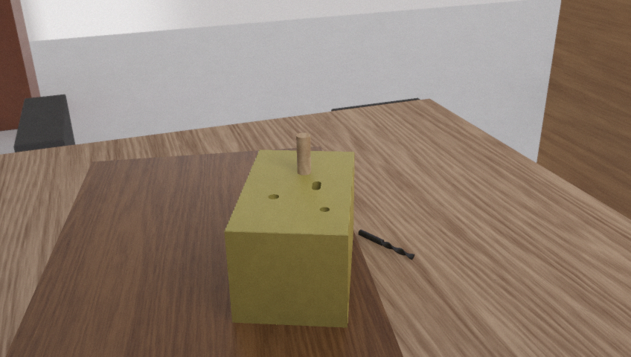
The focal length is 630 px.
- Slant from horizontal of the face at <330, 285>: 90 degrees
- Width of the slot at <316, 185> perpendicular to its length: 6 mm
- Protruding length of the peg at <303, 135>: 31 mm
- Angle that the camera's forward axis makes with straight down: 64 degrees
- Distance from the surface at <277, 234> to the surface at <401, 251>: 146 mm
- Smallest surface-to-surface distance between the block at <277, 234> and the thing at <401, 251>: 4 mm
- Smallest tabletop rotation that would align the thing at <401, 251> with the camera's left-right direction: 45 degrees
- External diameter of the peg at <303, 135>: 11 mm
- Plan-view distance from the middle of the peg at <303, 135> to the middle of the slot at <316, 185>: 25 mm
